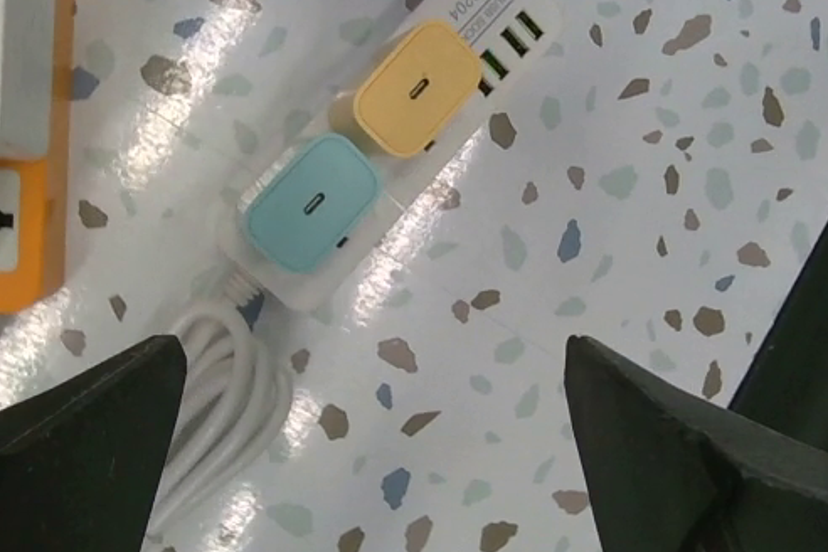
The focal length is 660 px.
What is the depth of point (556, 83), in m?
0.29
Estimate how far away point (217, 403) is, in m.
0.26
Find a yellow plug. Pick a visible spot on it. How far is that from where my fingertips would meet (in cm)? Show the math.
Where the fingertips would meet: pixel (371, 348), depth ≈ 14.8 cm
Yellow plug: pixel (421, 83), depth ≈ 20.2 cm
Ahead = object depth - fingertip depth = 20.2 - 14.8 = 5.4 cm
Right of the fingertips ≈ 1.2 cm
Down from the fingertips ≈ -7.2 cm
Straight-line distance = √(ahead² + right² + down²) = √(5.4² + 1.2² + (-7.2)²) = 9.1 cm
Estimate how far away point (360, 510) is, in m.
0.29
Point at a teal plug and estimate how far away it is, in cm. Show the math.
Pixel: (302, 217)
Opposite edges: (268, 254), (361, 154)
Size in pixels = √((361 - 268)² + (254 - 154)²) = 137 px
Real size ≈ 4.1 cm
Distance from the camera = focal length · real size / size in pixels = 660 · 4.1 / 137 = 19.8 cm
